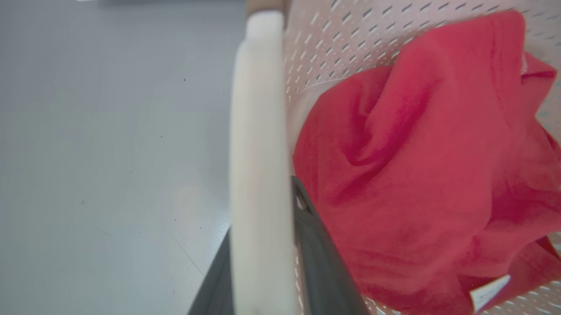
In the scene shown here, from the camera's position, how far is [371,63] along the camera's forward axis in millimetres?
156

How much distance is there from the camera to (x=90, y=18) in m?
0.23

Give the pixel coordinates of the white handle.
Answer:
[263,153]

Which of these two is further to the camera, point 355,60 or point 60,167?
point 60,167

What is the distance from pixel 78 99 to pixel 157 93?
9.0 centimetres

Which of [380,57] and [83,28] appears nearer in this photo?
[380,57]

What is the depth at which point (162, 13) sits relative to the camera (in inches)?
9.21

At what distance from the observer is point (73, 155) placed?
231 millimetres

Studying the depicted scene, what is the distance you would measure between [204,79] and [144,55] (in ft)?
0.23

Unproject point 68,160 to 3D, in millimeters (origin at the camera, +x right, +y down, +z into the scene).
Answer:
(-235, -5, 231)

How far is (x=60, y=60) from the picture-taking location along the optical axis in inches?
9.05

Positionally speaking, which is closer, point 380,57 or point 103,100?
point 380,57

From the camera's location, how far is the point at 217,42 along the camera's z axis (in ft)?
0.78

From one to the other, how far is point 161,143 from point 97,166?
76 millimetres

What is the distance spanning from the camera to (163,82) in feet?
0.77

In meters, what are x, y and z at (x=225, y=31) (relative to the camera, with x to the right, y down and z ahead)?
(-0.059, -0.150, 0.237)

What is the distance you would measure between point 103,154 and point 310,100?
0.23 metres

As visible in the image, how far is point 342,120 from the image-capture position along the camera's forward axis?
0.15 meters
